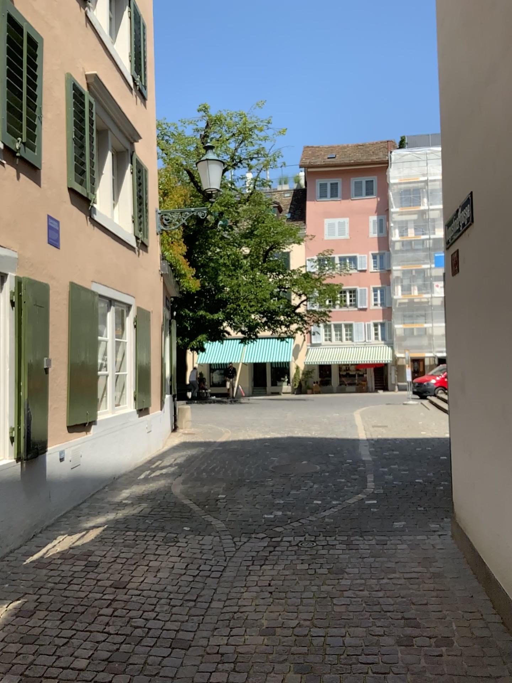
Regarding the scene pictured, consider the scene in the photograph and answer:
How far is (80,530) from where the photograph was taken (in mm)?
4934

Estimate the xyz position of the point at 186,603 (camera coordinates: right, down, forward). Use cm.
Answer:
(-45, 168, 365)

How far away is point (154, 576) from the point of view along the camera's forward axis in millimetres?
4051

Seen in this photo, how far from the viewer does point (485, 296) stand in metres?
3.69

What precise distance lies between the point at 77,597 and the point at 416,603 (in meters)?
2.15

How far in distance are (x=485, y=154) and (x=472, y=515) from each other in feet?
7.53

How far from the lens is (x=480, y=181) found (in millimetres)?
3486

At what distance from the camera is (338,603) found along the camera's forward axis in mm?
3543

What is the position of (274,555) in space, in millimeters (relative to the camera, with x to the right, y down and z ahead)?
(135, 1657, 4402)

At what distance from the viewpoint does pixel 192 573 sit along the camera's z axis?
13.4ft

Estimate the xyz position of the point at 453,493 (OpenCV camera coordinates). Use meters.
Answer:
(1.42, 1.11, 4.13)

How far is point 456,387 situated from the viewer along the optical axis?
4035 mm

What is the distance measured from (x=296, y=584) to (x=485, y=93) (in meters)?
3.29

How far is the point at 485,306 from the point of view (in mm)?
3699

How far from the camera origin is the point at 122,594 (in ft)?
12.3
